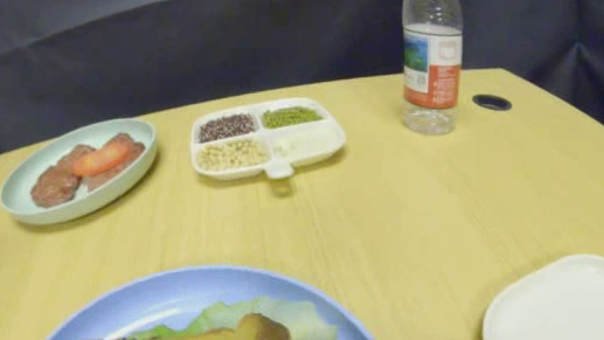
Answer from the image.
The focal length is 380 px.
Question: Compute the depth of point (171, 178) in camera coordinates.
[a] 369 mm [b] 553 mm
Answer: [a] 369 mm

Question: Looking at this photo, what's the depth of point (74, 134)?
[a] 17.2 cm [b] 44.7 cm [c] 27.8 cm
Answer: [b] 44.7 cm

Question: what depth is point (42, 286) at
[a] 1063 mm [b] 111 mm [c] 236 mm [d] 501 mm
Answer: [c] 236 mm

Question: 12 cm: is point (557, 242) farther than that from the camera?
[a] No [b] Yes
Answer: [b] Yes

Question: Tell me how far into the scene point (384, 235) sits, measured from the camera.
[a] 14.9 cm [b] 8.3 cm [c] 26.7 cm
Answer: [c] 26.7 cm

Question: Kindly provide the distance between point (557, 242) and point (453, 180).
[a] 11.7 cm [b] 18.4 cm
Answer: [a] 11.7 cm

